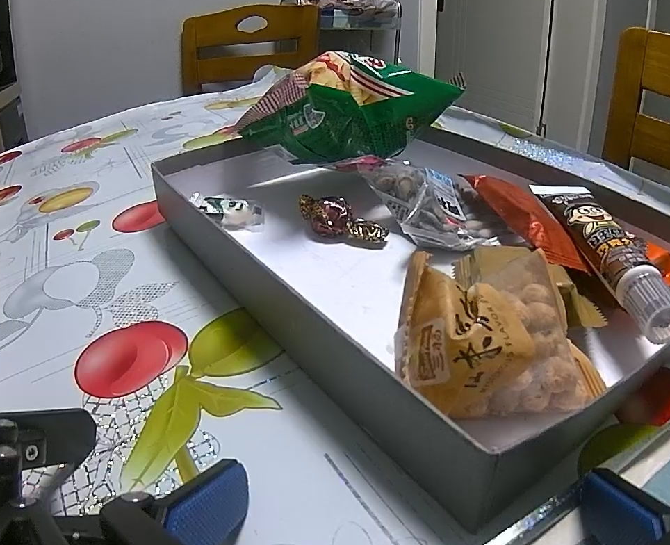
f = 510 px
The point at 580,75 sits 216 centimeters from the camera.
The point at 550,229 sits 23 centimeters from the camera.
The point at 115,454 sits 17 centimeters from the camera.
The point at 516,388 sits 15 centimeters from the camera.
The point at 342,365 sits 17 centimeters from the camera.
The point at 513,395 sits 15 centimeters from the camera.
